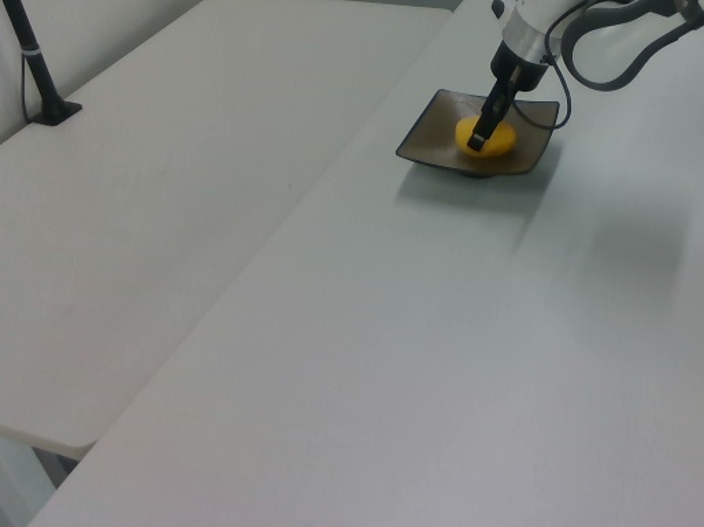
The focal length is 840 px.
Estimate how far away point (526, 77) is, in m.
1.143
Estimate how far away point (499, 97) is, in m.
1.165
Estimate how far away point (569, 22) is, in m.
1.082
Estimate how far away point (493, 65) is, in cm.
116.2
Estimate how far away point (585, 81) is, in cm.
101.1
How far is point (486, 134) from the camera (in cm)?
118.6
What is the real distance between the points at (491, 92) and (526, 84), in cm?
6.0
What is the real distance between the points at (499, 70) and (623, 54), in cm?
22.7
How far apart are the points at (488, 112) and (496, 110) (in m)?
0.013
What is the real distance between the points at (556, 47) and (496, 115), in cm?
12.5
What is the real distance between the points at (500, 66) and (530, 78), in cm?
4.5
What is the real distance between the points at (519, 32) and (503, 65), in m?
0.060
